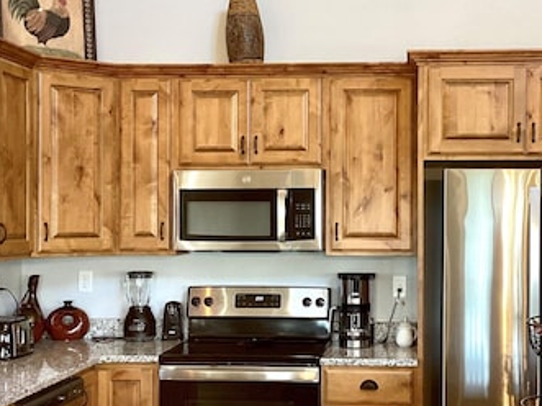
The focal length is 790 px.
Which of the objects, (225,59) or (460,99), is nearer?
(460,99)

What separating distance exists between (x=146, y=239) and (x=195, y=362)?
0.70m

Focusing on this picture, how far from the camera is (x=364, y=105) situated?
3.79 meters

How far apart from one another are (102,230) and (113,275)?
463 mm

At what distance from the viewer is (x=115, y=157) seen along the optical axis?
13.1ft

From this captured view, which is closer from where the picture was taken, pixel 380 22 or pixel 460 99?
pixel 460 99

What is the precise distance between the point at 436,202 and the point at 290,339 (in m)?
1.16

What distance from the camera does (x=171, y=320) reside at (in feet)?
13.6

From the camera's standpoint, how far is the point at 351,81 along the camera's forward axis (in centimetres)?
380

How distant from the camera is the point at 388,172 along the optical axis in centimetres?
375

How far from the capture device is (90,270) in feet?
14.2

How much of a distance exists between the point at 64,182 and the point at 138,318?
2.64ft

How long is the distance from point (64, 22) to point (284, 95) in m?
1.27

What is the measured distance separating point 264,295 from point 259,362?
24.0 inches

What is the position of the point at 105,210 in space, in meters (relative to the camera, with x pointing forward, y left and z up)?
(3.96, 0.80, -0.04)

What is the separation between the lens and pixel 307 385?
354cm

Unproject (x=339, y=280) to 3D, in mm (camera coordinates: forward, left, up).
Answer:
(4120, -362, -410)

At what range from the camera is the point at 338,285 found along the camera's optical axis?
13.5ft

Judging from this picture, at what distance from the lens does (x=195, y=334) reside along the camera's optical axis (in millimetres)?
4196

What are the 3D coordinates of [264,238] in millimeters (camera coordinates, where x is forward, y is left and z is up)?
(3839, 29, -172)
